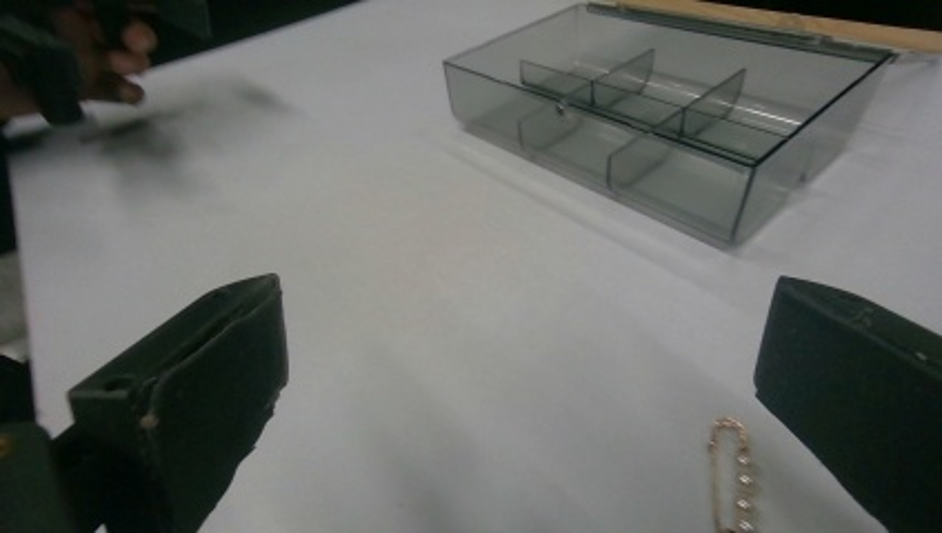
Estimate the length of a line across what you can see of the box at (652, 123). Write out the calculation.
Physical size ≈ 20.6 cm
Edge pixels: (449, 94), (841, 150)
Size in pixels = √((841 - 449)² + (150 - 94)²) = 396 px
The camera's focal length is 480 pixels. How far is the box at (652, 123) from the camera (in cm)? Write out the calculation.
Depth = focal length × physical size / size in pixels = 480 × 20.6 / 396 = 25.0 cm
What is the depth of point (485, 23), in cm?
46.2
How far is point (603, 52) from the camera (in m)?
0.337
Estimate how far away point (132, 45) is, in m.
0.328
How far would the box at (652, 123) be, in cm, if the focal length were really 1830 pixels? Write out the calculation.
Depth = focal length × physical size / size in pixels = 1830 × 20.6 / 396 = 95.2 cm
